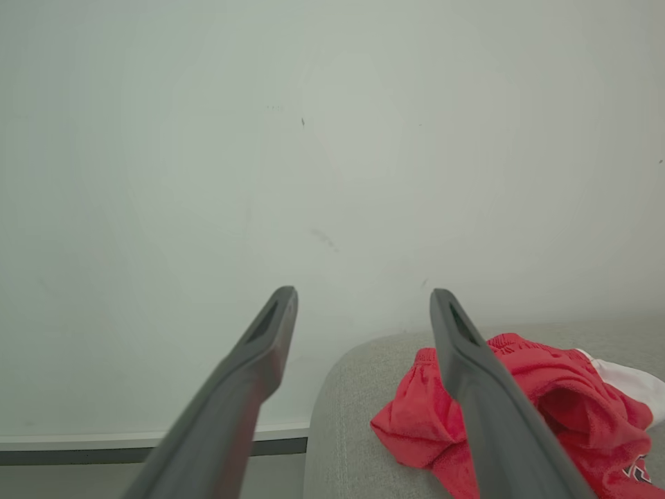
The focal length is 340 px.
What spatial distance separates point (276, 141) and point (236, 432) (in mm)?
455

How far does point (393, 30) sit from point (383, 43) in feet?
0.06

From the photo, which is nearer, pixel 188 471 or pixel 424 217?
pixel 188 471

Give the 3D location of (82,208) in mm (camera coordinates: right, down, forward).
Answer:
(-350, -57, 503)

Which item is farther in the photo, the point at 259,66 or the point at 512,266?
the point at 512,266

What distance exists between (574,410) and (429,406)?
89 millimetres

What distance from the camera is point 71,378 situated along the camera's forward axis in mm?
583

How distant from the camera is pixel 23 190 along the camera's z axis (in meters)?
0.50

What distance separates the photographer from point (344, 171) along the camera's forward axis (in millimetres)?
490

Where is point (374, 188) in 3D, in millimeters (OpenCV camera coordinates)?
(60, -88, 496)

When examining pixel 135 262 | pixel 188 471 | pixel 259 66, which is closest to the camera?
pixel 188 471

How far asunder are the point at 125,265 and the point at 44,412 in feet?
1.12

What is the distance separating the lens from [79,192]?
49.8 centimetres

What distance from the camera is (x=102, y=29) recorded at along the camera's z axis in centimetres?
44.3

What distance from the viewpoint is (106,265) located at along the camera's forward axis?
20.78 inches

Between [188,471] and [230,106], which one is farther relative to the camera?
[230,106]

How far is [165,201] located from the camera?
50.1 centimetres

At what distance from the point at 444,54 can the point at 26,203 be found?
0.61 metres

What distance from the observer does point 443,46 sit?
0.44 meters

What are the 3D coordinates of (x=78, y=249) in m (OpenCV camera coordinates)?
(-0.370, 0.002, 0.520)

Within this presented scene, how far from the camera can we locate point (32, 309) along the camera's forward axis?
546mm

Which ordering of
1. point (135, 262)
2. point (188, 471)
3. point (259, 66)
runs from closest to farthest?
point (188, 471)
point (259, 66)
point (135, 262)

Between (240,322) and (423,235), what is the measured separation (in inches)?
12.87
